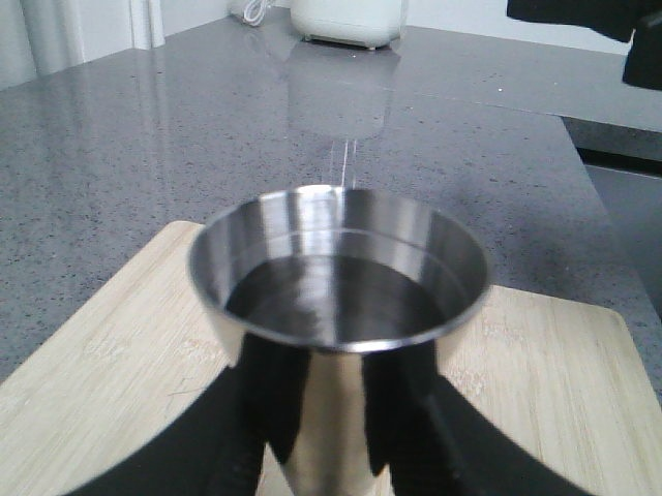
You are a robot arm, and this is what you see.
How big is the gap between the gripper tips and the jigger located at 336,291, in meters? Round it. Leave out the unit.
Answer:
0.02
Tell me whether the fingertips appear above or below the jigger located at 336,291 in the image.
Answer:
below
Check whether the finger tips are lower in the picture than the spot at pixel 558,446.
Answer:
no
